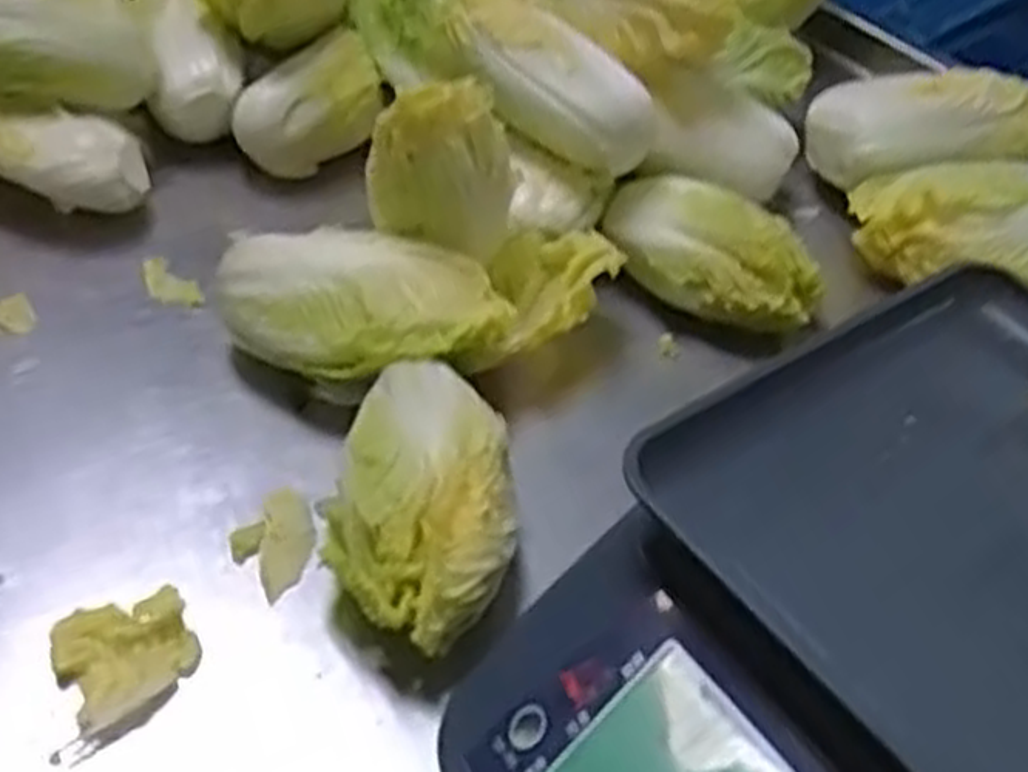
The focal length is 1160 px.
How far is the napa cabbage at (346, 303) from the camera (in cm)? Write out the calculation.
Endpoints: (217, 309), (514, 309)
Actual size ≈ 16.5 cm
Size in the image = 514 - 217 = 297 px
Depth = focal length * actual size / size in the image = 1160 * 16.5 / 297 = 64.4 cm
